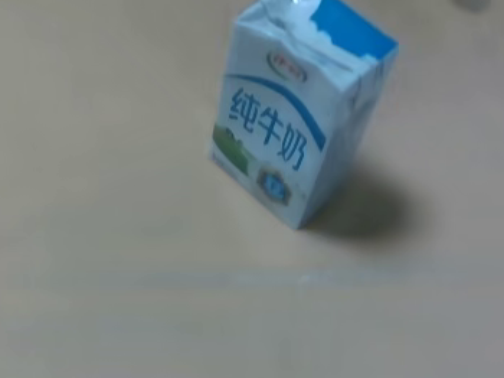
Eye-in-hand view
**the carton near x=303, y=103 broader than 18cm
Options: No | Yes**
No

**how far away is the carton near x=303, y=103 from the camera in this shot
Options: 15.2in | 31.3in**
15.2in

